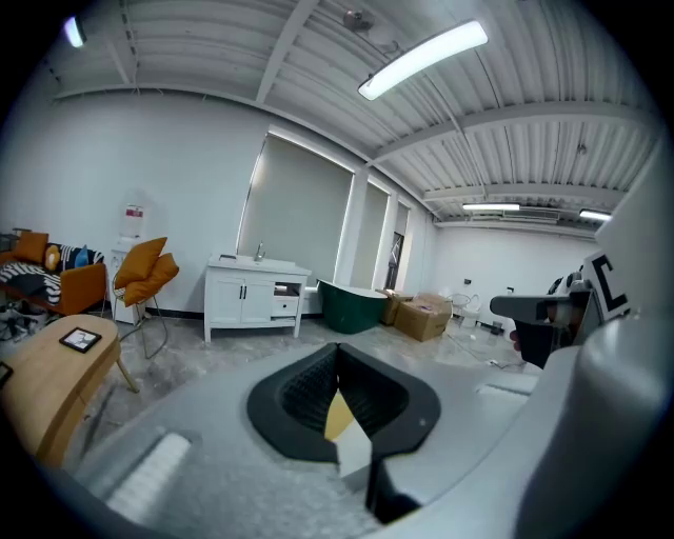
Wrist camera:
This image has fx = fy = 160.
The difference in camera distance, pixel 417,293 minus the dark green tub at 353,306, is 199 cm.
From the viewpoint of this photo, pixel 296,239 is 212 cm away.
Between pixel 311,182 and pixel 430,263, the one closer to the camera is pixel 311,182.
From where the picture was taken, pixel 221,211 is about 147 cm away.
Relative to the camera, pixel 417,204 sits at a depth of 341 cm.
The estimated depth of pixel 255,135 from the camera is 147 cm.
